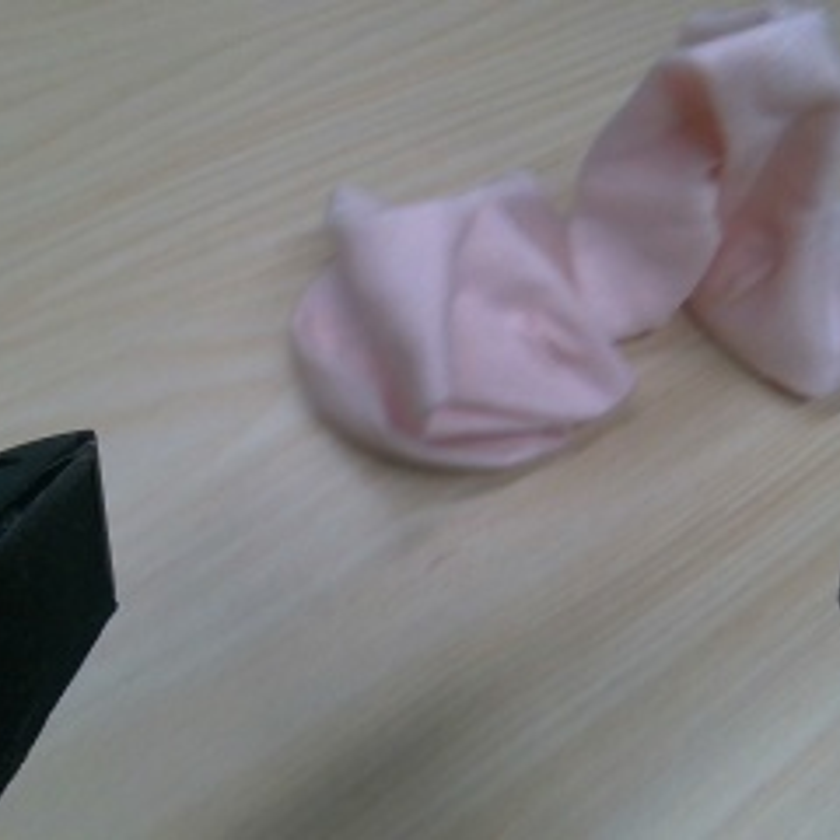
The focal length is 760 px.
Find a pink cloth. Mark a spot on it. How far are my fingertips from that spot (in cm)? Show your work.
Where the fingertips would meet: pixel (471, 470), depth ≈ 11.4 cm
Pink cloth: pixel (474, 302), depth ≈ 17.9 cm
Ahead = object depth - fingertip depth = 17.9 - 11.4 = 6.5 cm
Right of the fingertips ≈ 0.6 cm
Down from the fingertips ≈ -3.5 cm
Total distance = sqrt(ahead^2 + right^2 + down^2) = sqrt(6.5^2 + 0.6^2 + (-3.5)^2) = 7.4 cm
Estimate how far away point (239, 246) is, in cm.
21.0
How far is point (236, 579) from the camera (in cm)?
16.2
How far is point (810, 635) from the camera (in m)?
0.17
